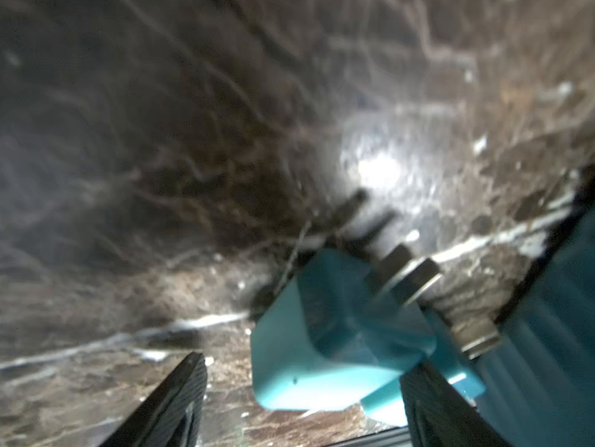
deeper object, pixel (x=556, y=84) vs pixel (x=339, y=430)	pixel (x=339, y=430)
range to pixel (x=561, y=287) (centimeters)	10.2
pixel (x=302, y=386) camera depth (centimeters)	7.6
closer one (pixel (x=314, y=419), pixel (x=325, y=179))	pixel (x=325, y=179)
pixel (x=554, y=53) camera range (centimeters)	5.9
